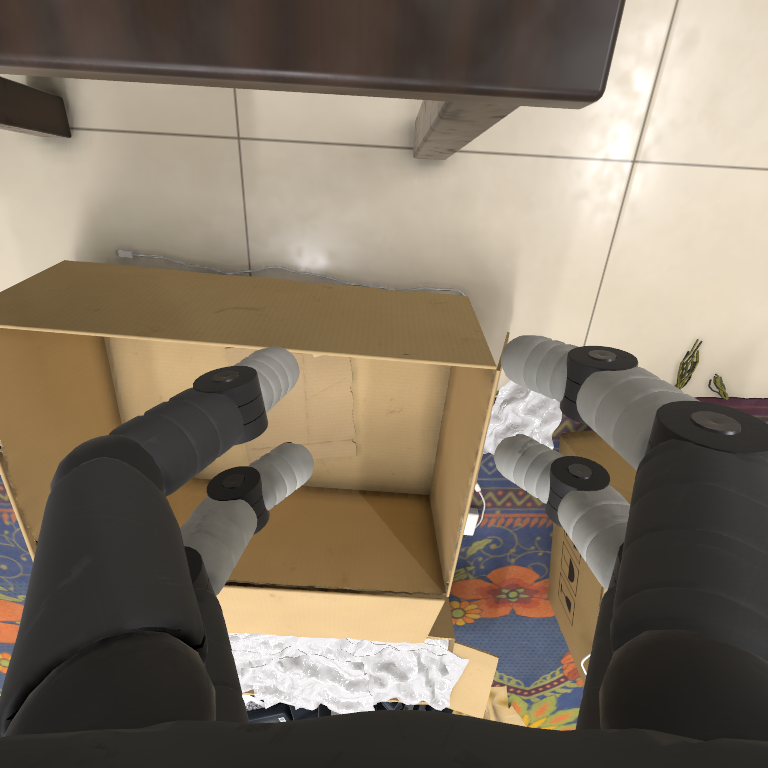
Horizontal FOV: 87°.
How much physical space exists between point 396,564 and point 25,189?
85.0cm

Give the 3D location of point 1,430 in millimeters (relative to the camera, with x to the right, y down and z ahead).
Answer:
(-505, 61, 526)

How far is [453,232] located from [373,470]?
0.483 meters

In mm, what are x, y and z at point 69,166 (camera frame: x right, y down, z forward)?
(-482, -333, 611)

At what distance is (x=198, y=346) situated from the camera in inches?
28.32

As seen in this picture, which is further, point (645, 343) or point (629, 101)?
point (645, 343)

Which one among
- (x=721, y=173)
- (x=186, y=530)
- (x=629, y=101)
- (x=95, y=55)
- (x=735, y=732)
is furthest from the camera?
(x=721, y=173)

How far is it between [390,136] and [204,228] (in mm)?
327

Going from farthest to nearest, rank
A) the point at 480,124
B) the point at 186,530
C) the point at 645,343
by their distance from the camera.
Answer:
the point at 645,343 > the point at 480,124 > the point at 186,530

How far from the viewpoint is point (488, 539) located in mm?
921

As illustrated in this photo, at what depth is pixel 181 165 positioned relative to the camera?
611mm

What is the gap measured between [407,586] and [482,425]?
0.321 metres

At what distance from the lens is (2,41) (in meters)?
0.185

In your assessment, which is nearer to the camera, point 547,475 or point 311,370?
point 547,475

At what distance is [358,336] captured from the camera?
497 millimetres

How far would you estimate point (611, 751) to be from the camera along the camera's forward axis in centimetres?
3.1

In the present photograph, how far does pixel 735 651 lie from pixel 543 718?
5.292 feet

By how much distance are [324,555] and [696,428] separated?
27.58 inches

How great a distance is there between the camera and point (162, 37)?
185 millimetres

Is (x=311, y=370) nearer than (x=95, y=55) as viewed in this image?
No

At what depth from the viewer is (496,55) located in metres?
0.188

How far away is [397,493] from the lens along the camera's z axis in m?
0.855

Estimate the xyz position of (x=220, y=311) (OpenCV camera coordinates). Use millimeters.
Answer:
(-212, -94, 517)
